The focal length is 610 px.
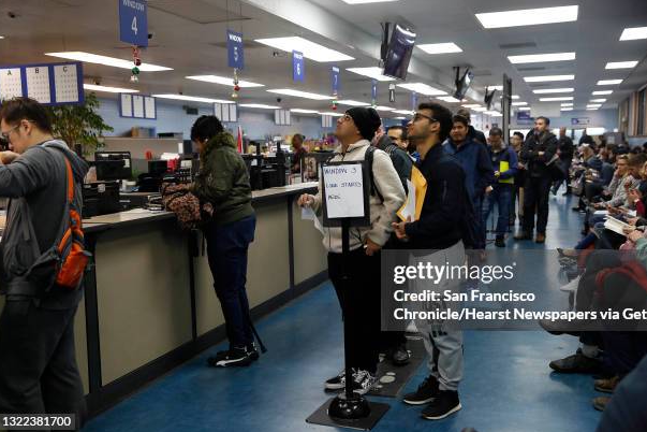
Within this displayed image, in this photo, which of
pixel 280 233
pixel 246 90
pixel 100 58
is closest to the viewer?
pixel 280 233

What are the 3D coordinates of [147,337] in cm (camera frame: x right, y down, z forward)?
(-106, 73, 368)

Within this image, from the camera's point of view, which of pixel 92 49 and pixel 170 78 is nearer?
pixel 92 49

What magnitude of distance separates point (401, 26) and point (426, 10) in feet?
1.47

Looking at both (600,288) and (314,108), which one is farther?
(314,108)

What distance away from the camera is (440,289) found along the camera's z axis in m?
3.03

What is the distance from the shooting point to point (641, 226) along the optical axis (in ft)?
13.0

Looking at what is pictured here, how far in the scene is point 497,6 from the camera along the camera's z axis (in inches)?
299

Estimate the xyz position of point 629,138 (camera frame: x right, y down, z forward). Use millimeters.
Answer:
(9406, -2393, 18810)

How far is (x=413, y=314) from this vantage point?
10.6ft

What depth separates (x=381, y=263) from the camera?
10.7ft

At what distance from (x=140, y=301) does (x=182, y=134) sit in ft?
55.0

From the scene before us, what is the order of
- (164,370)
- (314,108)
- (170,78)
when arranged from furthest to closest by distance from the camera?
(314,108), (170,78), (164,370)

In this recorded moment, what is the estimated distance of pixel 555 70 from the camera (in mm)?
14090

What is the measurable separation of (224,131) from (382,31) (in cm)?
568

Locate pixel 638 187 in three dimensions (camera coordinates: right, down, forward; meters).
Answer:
(2.76, -0.25, 5.36)

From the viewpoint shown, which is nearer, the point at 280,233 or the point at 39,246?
the point at 39,246

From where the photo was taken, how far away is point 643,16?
27.4 feet

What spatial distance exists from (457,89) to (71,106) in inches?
310

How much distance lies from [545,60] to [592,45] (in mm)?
1769

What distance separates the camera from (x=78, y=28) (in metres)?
8.03

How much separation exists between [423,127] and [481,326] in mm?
2015

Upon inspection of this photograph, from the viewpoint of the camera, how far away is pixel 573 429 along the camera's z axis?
299 centimetres
